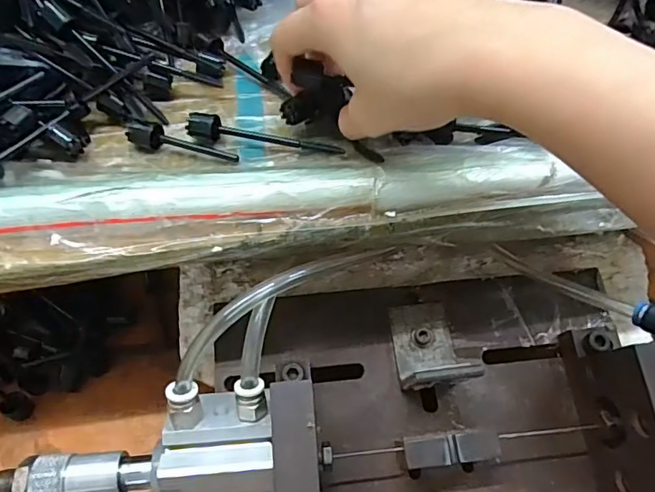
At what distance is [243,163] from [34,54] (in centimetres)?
13.8

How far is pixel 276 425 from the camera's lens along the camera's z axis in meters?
0.224

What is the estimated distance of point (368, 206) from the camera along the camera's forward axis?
24.7 centimetres

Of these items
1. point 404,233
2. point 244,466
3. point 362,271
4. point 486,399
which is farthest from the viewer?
point 362,271

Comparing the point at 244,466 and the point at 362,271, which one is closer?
the point at 244,466

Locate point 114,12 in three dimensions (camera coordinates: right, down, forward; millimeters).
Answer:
(-130, -143, 310)

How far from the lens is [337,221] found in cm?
24.5

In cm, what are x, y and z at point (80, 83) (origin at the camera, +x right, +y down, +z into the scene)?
(-14.2, -9.3, 29.1)

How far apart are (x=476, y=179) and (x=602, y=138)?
86 mm

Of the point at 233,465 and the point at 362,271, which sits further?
the point at 362,271

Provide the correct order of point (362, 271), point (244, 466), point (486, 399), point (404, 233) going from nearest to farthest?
1. point (244, 466)
2. point (404, 233)
3. point (486, 399)
4. point (362, 271)

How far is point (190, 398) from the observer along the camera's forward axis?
0.233 m

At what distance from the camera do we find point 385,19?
0.663 ft

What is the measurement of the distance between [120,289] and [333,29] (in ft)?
0.831

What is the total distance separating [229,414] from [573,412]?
0.655ft

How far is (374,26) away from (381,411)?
20.7 centimetres

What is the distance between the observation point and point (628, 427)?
252 millimetres

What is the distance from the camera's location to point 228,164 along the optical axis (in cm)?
27.2

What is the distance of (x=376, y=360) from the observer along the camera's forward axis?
305 mm

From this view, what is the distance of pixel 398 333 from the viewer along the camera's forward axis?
30.5 centimetres

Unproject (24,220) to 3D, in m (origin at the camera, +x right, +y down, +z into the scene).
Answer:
(-0.143, -0.012, 0.238)

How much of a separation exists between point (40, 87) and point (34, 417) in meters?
0.207

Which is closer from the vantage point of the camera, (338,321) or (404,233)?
(404,233)
